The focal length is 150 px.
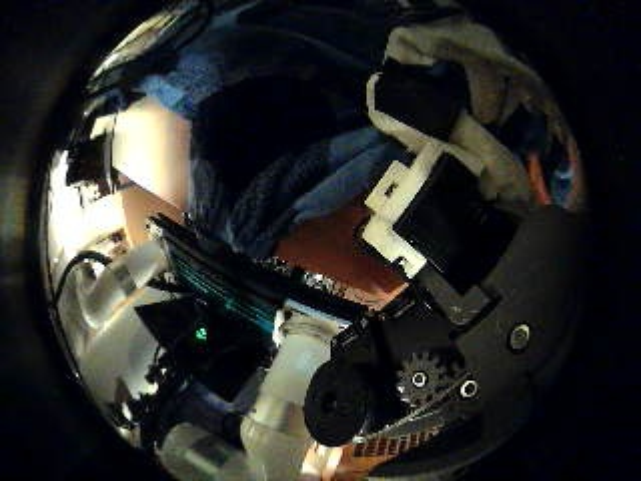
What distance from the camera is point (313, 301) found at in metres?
0.218

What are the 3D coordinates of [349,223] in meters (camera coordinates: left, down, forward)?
(-0.020, -0.008, 0.088)

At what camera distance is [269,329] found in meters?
0.279

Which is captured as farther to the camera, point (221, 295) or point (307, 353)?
point (221, 295)

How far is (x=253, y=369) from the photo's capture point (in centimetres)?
26.2

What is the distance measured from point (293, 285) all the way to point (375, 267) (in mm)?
173

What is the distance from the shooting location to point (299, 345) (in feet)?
0.637

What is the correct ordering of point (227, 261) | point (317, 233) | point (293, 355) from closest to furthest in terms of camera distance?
point (317, 233)
point (293, 355)
point (227, 261)

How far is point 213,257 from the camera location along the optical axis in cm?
24.6

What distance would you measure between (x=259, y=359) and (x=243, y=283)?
0.219m

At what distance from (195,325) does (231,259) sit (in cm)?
18.4

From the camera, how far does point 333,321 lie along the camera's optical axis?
0.648 feet

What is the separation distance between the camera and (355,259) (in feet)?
0.315

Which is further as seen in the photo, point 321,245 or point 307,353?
point 307,353

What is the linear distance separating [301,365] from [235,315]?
21.7cm

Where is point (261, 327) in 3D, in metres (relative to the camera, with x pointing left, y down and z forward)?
(0.116, 0.197, 0.287)

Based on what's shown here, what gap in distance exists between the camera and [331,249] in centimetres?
9.8

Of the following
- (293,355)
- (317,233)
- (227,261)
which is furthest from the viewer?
(227,261)

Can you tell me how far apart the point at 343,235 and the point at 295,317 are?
184 millimetres

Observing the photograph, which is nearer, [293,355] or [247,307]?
[293,355]

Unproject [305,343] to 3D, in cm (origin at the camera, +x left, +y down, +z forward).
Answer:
(1.4, 16.0, 19.7)

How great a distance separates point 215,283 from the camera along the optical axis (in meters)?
0.269

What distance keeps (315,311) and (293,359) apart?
0.257 ft
